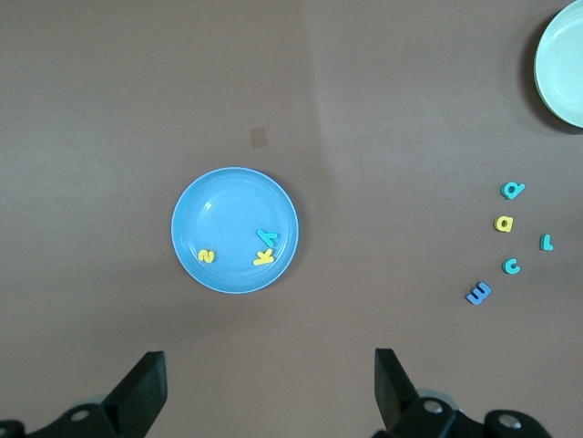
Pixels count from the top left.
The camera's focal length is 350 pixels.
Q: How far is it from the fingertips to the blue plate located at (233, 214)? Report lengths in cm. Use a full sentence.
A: From the fingertips, the distance to the blue plate located at (233, 214) comes to 42 centimetres.
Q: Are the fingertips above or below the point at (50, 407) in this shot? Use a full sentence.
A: In the shot, the fingertips are above the point at (50, 407).
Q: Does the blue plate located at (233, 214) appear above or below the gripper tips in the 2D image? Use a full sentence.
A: In the 2D image, the blue plate located at (233, 214) is above the gripper tips.
